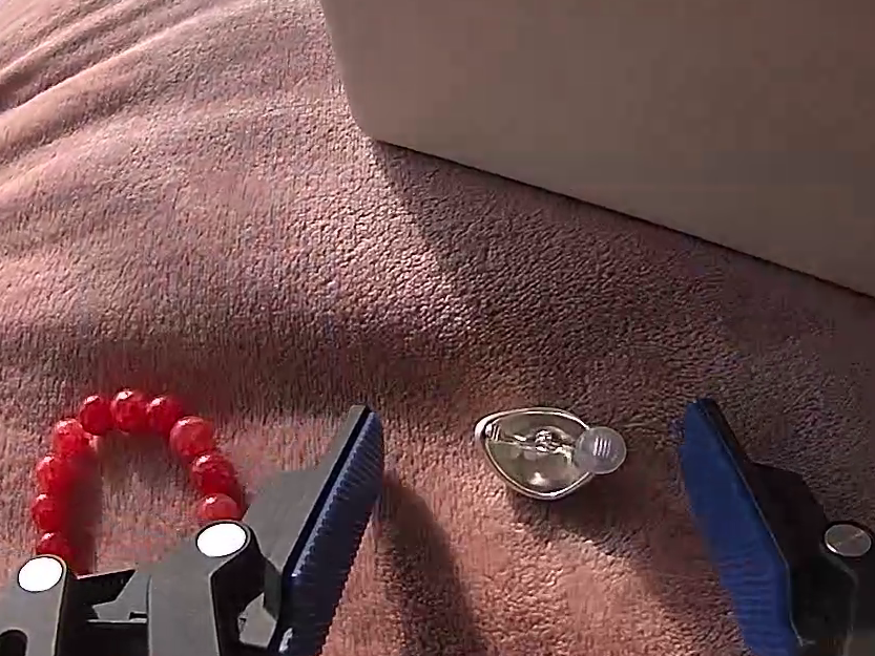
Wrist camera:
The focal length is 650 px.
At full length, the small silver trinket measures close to 2.8 cm.
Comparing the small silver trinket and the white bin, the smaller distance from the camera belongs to the white bin.
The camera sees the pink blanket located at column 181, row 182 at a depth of 15.9 cm.
